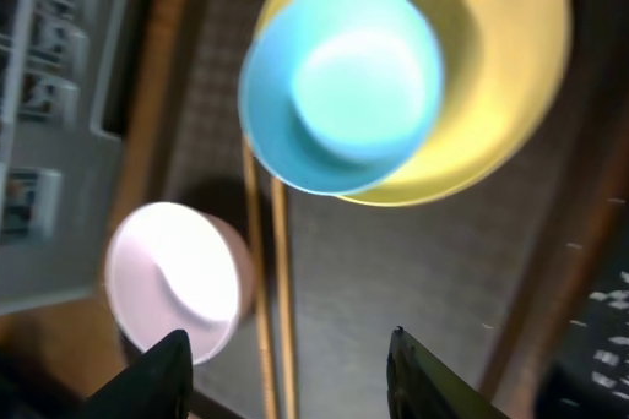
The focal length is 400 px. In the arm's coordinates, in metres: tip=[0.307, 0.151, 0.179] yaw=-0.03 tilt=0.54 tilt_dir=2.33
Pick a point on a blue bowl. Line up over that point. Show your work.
Blue bowl: at (341, 80)
Going straight down, the gripper lands at: (395, 256)
Gap right in the picture ≈ -0.038 m
Gap up in the picture ≈ 0.119 m
Picture right, in the arm's axes = (cos(yaw), sin(yaw)) = (cos(-0.03), sin(-0.03)) = (1.000, -0.030)
Picture up, in the arm's axes = (-sin(yaw), cos(yaw)) = (0.030, 1.000)
Move = gap right × picture right + gap up × picture up = -0.038 × (1.000, -0.030) + 0.119 × (0.030, 1.000) = (-0.034, 0.120) m
Target = tip + move = (0.307, 0.151) + (-0.034, 0.120) = (0.273, 0.271) m
Distance to move = √((-0.034)² + 0.120²) = 0.125 m
Lined up to begin with (within 0.02 m)? 0.125 ≥ 0.02, so no
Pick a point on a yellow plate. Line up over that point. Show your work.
Yellow plate: at (504, 37)
Going straight down, the gripper lands at: (395, 256)
Gap right in the picture ≈ 0.060 m
Gap up in the picture ≈ 0.135 m
Picture right, in the arm's axes = (cos(yaw), sin(yaw)) = (cos(-0.03), sin(-0.03)) = (1.000, -0.030)
Picture up, in the arm's axes = (-sin(yaw), cos(yaw)) = (0.030, 1.000)
Move = gap right × picture right + gap up × picture up = 0.060 × (1.000, -0.030) + 0.135 × (0.030, 1.000) = (0.064, 0.133) m
Target = tip + move = (0.307, 0.151) + (0.064, 0.133) = (0.371, 0.284) m
Distance to move = √(0.064² + 0.133²) = 0.148 m
Lined up to begin with (within 0.02 m)? 0.148 ≥ 0.02, so no
